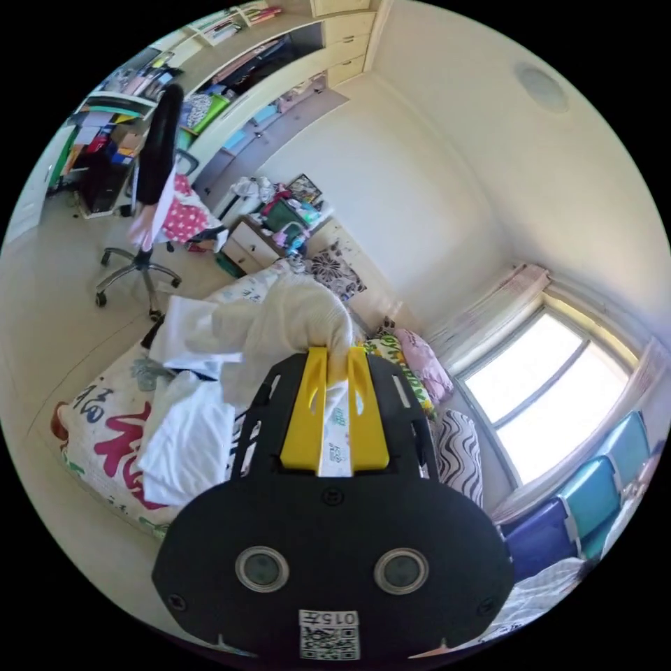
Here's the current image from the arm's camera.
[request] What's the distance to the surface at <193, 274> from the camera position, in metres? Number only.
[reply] 1.45
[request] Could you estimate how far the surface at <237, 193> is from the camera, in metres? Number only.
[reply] 1.46
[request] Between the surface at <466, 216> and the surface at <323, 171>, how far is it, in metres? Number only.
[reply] 2.00
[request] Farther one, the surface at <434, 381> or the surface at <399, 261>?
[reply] surface at <399, 261>
